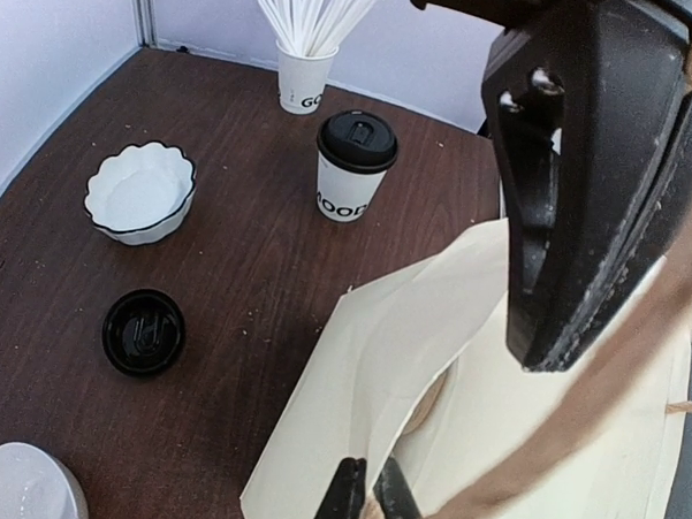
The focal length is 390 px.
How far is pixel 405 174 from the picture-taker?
54.2 centimetres

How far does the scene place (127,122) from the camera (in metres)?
0.506

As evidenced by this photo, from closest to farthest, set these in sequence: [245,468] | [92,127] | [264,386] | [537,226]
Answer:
[537,226] → [245,468] → [264,386] → [92,127]

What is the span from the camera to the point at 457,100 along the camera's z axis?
0.650 meters

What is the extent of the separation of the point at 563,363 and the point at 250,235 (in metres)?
0.406

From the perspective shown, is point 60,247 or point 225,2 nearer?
point 60,247

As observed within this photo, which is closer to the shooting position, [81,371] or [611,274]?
[611,274]

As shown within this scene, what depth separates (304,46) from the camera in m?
0.481

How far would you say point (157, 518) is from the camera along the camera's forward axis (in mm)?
273

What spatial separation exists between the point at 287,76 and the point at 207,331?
1.198 feet

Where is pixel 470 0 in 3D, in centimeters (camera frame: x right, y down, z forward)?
(3.1, -6.8, 8.2)

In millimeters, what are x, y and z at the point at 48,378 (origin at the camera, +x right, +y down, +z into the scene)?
(-314, 120, 313)

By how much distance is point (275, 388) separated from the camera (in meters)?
0.361

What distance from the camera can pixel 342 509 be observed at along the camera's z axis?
6.6 centimetres

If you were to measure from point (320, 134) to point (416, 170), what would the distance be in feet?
0.671

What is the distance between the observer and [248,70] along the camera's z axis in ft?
2.010

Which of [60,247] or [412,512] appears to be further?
[60,247]

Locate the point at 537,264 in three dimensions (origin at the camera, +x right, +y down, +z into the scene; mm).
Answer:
(45, 1, 85)

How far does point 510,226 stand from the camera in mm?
92

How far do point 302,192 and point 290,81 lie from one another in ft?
0.571

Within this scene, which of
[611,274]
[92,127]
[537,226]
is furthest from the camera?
[92,127]

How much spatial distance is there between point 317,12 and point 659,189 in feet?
1.775

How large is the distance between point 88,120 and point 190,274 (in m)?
0.349
